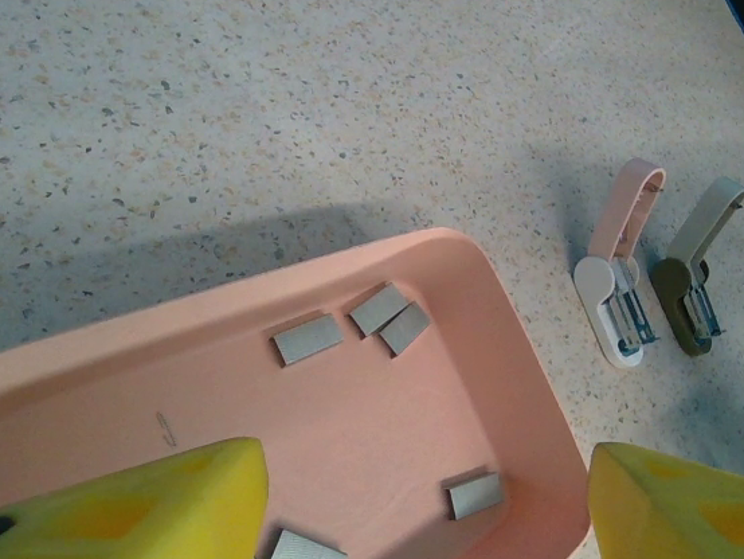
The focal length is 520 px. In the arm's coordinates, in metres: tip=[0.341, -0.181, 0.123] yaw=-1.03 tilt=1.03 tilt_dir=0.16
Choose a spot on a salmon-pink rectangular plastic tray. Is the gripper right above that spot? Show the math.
Salmon-pink rectangular plastic tray: pixel (527, 360)
Spot straight below the gripper: (256, 495)
Error right in the picture ≈ 0.090 m
Error up in the picture ≈ 0.053 m
Picture right, in the arm's axes = (cos(yaw), sin(yaw)) = (cos(-1.03), sin(-1.03)) = (0.515, -0.857)
Picture up, in the arm's axes = (-sin(yaw), cos(yaw)) = (0.857, 0.515)
Move = error right × picture right + error up × picture up = 0.090 × (0.515, -0.857) + 0.053 × (0.857, 0.515) = (0.092, -0.050) m
New position = tip + move = (0.341, -0.181) + (0.092, -0.050) = (0.433, -0.231) m
Length of the move = √(0.092² + (-0.050)²) = 0.105 m
Lined up (within 0.02 m)? 0.105 ≥ 0.02, so no
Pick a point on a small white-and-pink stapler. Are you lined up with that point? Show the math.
Small white-and-pink stapler: pixel (619, 272)
Spot straight below the gripper: (256, 495)
Error right in the picture ≈ 0.177 m
Error up in the picture ≈ 0.121 m
Picture right, in the arm's axes = (cos(yaw), sin(yaw)) = (cos(-1.03), sin(-1.03)) = (0.515, -0.857)
Picture up, in the arm's axes = (-sin(yaw), cos(yaw)) = (0.857, 0.515)
Move = error right × picture right + error up × picture up = 0.177 × (0.515, -0.857) + 0.121 × (0.857, 0.515) = (0.195, -0.089) m
New position = tip + move = (0.341, -0.181) + (0.195, -0.089) = (0.536, -0.270) m
Length of the move = √(0.195² + (-0.089)²) = 0.214 m
Lined up (within 0.02 m)? 0.214 ≥ 0.02, so no
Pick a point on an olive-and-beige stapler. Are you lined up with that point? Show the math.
Olive-and-beige stapler: pixel (690, 280)
Spot straight below the gripper: (256, 495)
Error right in the picture ≈ 0.244 m
Error up in the picture ≈ 0.133 m
Picture right, in the arm's axes = (cos(yaw), sin(yaw)) = (cos(-1.03), sin(-1.03)) = (0.515, -0.857)
Picture up, in the arm's axes = (-sin(yaw), cos(yaw)) = (0.857, 0.515)
Move = error right × picture right + error up × picture up = 0.244 × (0.515, -0.857) + 0.133 × (0.857, 0.515) = (0.240, -0.141) m
New position = tip + move = (0.341, -0.181) + (0.240, -0.141) = (0.581, -0.322) m
Length of the move = √(0.240² + (-0.141)²) = 0.278 m
Lined up (within 0.02 m)? 0.278 ≥ 0.02, so no
